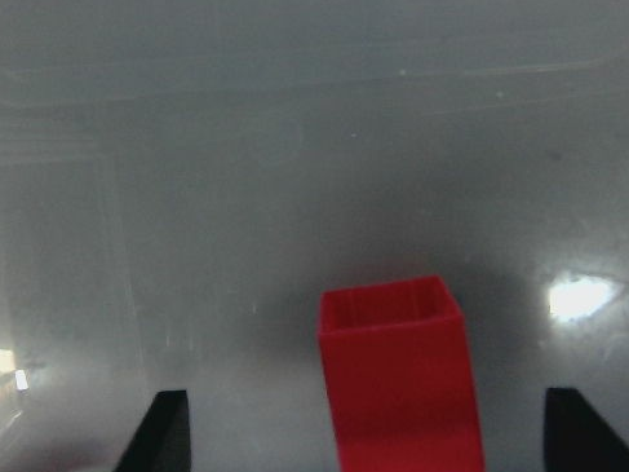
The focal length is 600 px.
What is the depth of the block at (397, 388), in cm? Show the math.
True span ~ 3.0 cm
Edges: (328, 399), (473, 377)
Apparent span = sqrt((473 - 328)**2 + (399 - 377)**2) = 147 px
Depth = focal length * true span / apparent span = 600 * 3.0 / 147 = 12.2 cm
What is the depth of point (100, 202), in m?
0.160
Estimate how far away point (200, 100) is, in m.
0.157
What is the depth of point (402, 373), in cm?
12.4
